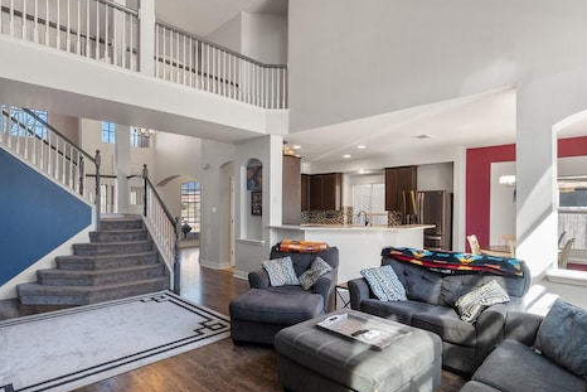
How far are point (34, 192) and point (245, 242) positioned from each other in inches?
141

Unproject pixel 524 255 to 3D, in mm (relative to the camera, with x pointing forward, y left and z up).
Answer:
(3606, -2421, -634)

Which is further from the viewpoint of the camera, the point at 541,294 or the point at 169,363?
the point at 541,294

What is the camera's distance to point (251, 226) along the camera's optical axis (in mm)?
6874

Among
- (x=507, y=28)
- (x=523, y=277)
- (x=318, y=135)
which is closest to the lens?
(x=523, y=277)

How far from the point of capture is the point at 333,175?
993 centimetres

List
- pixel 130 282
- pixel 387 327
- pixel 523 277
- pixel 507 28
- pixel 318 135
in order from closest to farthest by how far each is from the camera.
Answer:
pixel 387 327, pixel 523 277, pixel 507 28, pixel 130 282, pixel 318 135

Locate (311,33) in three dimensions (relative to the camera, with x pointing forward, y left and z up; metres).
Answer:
(5.86, -0.29, 2.75)

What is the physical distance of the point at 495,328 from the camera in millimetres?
2668

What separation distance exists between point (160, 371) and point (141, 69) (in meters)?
3.74

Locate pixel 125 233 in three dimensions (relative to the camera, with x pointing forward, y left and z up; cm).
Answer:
(591, 306, -70)

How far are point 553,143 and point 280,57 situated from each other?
565cm

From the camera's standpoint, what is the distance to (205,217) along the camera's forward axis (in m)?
7.95

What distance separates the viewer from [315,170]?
10.3 metres

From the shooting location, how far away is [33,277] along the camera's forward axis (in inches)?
194

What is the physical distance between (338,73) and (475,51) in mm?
1974

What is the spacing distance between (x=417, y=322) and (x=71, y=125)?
38.4 ft

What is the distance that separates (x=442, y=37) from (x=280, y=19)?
4.31 metres

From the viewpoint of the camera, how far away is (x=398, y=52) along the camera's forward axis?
15.5 ft

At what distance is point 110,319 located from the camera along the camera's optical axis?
3.98 m

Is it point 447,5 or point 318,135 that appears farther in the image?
point 318,135

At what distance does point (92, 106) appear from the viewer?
4350 millimetres

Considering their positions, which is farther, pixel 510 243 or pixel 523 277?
pixel 510 243
